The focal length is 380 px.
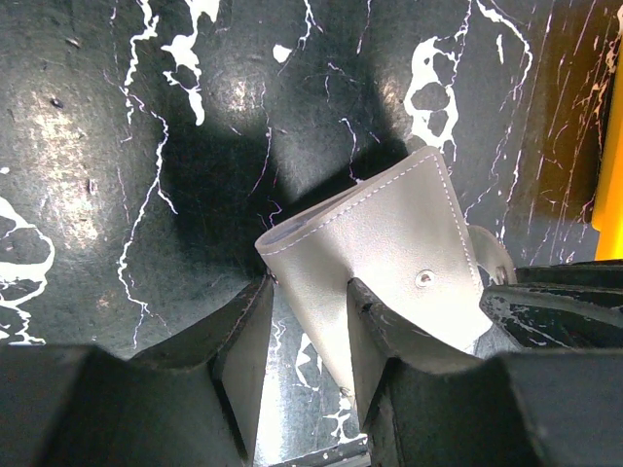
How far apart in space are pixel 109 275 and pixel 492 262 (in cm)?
14.9

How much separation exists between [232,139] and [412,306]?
0.333ft

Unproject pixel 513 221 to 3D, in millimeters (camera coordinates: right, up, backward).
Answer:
(101, 8, -189)

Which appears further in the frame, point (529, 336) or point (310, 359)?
point (310, 359)

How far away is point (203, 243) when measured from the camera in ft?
0.461

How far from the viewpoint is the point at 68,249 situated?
0.126 meters

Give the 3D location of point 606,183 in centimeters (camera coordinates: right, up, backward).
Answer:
(13.5, 2.5, -17.3)

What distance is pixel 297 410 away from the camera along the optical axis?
18.9 centimetres

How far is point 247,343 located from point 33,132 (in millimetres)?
89

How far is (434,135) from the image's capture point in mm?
156

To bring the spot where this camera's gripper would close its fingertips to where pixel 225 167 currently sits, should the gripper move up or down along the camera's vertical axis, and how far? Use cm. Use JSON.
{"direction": "up", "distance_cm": 4.4}

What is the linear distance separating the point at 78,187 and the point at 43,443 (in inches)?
4.30

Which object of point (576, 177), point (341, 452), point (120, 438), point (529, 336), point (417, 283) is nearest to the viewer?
point (120, 438)

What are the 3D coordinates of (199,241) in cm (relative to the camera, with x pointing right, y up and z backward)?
(-4.2, -0.2, -14.0)

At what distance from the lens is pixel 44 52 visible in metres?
0.105

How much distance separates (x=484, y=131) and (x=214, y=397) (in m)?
0.152

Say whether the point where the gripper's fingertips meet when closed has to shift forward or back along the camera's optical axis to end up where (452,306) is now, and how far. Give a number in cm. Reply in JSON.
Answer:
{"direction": "forward", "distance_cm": 2.2}

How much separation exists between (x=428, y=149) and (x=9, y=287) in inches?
6.04

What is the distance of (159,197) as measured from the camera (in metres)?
0.129

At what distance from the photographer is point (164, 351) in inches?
2.96

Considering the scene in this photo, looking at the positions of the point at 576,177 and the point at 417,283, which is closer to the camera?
the point at 417,283

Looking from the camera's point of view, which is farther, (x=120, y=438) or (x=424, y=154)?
(x=424, y=154)

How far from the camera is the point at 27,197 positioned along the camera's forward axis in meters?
0.116

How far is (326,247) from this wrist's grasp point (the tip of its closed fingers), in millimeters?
19

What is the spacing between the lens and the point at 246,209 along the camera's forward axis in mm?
141

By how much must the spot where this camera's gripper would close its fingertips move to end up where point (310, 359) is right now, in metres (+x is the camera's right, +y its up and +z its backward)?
(0.001, -0.039, -0.030)

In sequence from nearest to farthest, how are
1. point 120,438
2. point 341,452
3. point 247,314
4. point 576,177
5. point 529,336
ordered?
point 120,438 → point 247,314 → point 529,336 → point 576,177 → point 341,452
